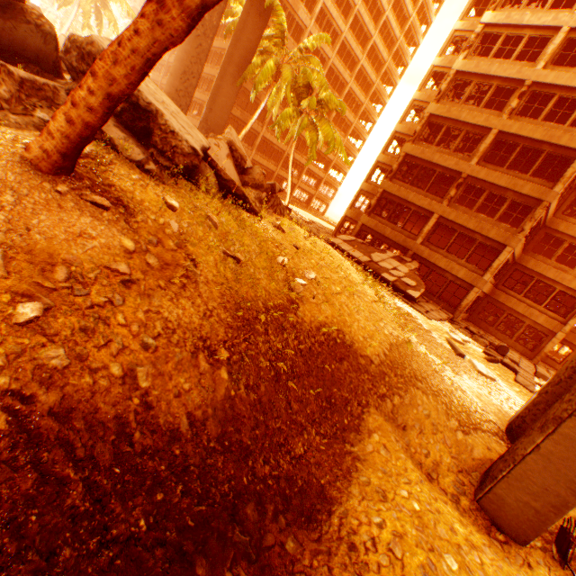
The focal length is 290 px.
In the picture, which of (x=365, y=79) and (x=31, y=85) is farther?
(x=365, y=79)

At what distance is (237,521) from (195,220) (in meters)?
4.92

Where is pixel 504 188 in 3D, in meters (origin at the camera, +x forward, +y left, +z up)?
(18.12, -13.62, 6.26)

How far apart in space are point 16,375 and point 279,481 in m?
4.14

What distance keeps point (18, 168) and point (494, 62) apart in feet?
87.2

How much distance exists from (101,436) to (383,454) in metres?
6.13

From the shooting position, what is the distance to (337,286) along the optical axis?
377 inches

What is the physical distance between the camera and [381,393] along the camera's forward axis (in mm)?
7965

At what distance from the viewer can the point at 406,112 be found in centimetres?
2738

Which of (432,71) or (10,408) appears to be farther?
(432,71)

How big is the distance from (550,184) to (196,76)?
22405 millimetres

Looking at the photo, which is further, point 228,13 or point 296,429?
point 228,13

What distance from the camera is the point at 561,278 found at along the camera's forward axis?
64.8ft

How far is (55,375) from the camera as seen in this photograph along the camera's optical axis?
2801mm

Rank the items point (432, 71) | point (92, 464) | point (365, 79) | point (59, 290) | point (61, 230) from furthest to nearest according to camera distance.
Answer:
1. point (365, 79)
2. point (432, 71)
3. point (61, 230)
4. point (59, 290)
5. point (92, 464)

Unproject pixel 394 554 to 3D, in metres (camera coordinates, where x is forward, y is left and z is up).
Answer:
(4.62, -1.71, -4.28)

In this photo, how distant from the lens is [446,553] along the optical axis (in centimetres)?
521

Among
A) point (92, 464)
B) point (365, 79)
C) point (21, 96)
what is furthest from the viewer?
point (365, 79)

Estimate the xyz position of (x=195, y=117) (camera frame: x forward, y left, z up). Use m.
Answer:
(36.53, 11.70, 21.63)

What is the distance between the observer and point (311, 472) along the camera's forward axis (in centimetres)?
549

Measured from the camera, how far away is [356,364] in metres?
7.96

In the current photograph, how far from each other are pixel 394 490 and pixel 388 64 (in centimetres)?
5388

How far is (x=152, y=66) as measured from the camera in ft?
10.7
